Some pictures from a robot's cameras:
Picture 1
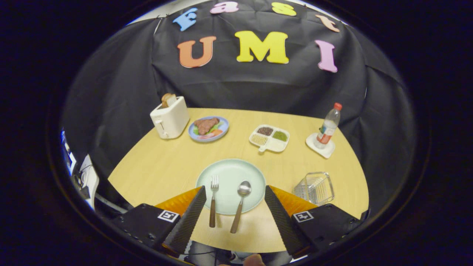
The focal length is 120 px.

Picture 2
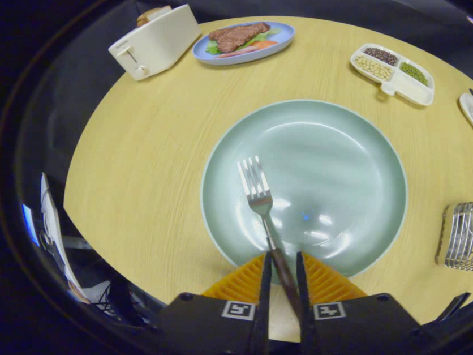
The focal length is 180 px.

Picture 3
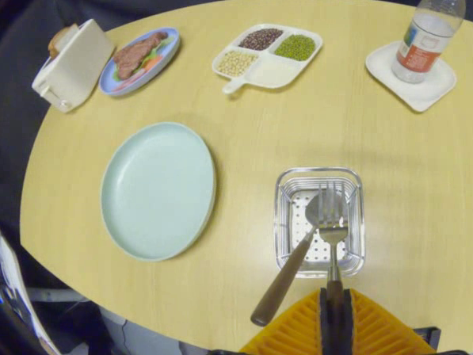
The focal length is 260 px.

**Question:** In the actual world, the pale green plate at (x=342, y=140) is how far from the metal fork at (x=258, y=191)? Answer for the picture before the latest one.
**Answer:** 109 mm

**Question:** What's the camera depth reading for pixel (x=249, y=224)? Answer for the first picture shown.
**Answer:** 216 mm

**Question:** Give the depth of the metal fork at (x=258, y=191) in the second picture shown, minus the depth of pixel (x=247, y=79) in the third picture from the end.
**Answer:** -554 mm

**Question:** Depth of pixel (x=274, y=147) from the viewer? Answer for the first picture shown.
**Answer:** 448 mm

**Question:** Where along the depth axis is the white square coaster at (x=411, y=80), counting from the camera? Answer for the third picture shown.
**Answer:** 283 mm

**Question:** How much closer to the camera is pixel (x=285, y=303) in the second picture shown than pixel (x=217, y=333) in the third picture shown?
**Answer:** 132 mm

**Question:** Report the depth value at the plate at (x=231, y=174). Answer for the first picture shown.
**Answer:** 357 mm

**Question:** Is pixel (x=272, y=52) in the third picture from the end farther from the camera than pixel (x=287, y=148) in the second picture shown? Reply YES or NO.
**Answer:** YES

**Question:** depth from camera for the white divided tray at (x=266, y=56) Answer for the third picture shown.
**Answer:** 377 mm

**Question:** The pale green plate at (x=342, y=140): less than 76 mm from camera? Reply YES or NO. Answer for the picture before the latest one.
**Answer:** NO

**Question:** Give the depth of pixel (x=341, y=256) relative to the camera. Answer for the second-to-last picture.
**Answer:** 137 mm

